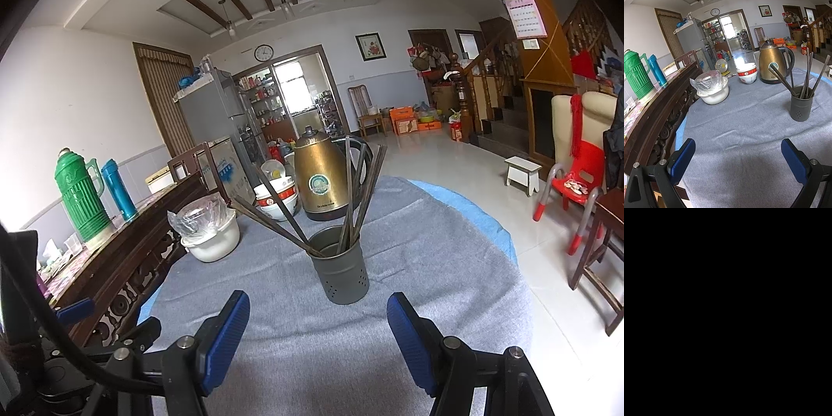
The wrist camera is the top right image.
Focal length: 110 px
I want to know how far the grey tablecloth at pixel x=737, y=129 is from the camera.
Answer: Roughly 0.384 meters.
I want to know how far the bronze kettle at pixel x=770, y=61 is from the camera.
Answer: Roughly 0.478 meters.
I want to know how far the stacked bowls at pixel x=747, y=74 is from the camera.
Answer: Roughly 0.563 meters.
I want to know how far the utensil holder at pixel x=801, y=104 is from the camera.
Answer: Roughly 0.261 meters.
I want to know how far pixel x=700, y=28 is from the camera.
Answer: Roughly 2.485 meters.
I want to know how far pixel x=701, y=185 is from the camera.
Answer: Roughly 0.248 meters.
